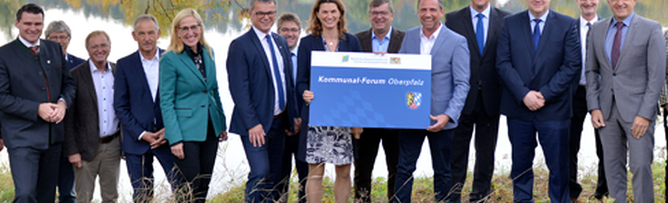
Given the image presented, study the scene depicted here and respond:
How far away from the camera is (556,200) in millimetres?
5663

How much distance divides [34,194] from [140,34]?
1.36 m

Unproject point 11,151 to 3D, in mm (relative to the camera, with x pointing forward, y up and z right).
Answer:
(4857, -332, -2143)

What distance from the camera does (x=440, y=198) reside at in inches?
228

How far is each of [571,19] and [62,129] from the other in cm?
382

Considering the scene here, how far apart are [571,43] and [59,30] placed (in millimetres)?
3984

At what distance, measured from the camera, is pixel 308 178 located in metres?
5.31

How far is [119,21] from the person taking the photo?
2388 centimetres

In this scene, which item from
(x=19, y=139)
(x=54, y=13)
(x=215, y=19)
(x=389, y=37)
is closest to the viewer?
(x=19, y=139)

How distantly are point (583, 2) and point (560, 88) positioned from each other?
99cm

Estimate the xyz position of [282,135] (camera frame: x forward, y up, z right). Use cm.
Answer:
(558, -26, -39)

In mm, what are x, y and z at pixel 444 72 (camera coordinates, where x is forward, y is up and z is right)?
(5417, 216, 812)

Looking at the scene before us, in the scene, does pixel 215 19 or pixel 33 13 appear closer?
pixel 33 13

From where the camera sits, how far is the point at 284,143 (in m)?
5.64

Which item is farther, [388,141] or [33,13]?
[388,141]

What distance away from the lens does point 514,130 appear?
5.74 meters

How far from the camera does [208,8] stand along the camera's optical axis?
1012 cm

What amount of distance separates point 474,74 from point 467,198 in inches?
66.6

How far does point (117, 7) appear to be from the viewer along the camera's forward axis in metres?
26.9

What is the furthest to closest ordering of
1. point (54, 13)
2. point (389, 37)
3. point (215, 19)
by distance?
point (54, 13) → point (215, 19) → point (389, 37)

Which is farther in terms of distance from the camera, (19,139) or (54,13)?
(54,13)

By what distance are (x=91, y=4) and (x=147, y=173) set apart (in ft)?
76.1

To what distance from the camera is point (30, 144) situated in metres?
4.85
